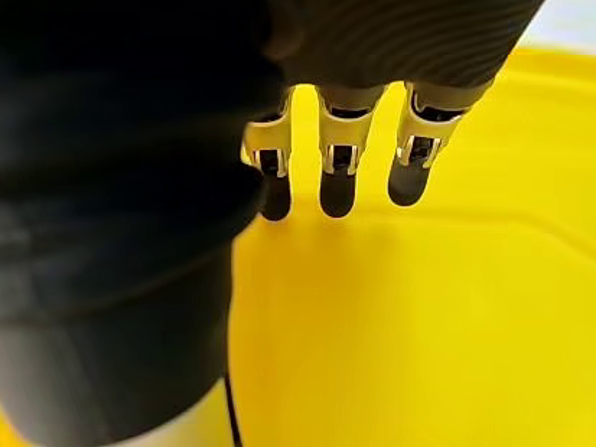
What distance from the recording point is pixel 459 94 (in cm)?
9.9

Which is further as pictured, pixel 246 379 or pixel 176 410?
pixel 246 379

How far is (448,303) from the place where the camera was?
184 mm

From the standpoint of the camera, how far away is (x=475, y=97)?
0.106 meters

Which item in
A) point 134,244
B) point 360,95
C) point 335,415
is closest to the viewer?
point 134,244

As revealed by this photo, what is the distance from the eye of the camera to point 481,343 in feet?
0.578

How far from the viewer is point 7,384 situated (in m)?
0.061

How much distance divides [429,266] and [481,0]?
0.140m

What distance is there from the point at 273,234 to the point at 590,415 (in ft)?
0.485

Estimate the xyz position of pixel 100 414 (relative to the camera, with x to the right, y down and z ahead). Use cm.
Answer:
(-3.0, 2.9, 6.5)

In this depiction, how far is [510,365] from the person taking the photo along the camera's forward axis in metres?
0.173

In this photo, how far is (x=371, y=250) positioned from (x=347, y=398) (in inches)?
2.53

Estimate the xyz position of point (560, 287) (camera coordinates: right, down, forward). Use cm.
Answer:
(12.0, 3.0, 19.4)

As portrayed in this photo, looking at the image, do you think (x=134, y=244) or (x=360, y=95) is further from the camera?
(x=360, y=95)

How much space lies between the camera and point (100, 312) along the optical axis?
57mm

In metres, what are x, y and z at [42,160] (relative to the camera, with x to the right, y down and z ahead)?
(-0.026, -0.006, 0.046)

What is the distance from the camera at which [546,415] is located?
0.538 feet

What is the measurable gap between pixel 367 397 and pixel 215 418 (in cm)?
9.7

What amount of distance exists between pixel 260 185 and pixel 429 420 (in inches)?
5.23

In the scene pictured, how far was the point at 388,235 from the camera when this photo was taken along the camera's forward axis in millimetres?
198

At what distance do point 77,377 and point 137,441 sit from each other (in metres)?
0.016

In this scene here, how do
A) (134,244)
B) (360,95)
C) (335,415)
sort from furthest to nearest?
(335,415) → (360,95) → (134,244)

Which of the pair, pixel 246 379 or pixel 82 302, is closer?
pixel 82 302
